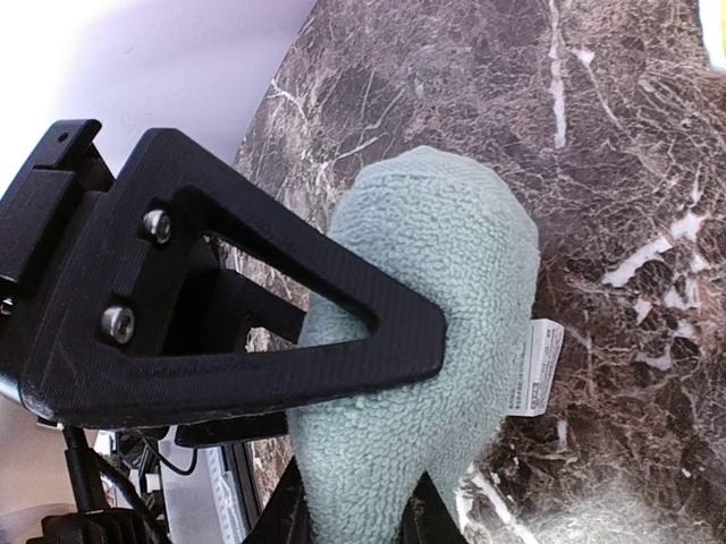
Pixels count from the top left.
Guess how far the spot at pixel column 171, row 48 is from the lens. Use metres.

Around 0.389 metres

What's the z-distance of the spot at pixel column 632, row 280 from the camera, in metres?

Around 0.101 metres

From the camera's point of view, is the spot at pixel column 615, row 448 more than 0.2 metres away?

No

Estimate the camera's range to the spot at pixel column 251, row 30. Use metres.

Around 0.398 metres

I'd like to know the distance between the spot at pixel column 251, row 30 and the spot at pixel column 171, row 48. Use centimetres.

Around 10.2 centimetres

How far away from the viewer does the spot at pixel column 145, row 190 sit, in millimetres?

Around 70 millimetres

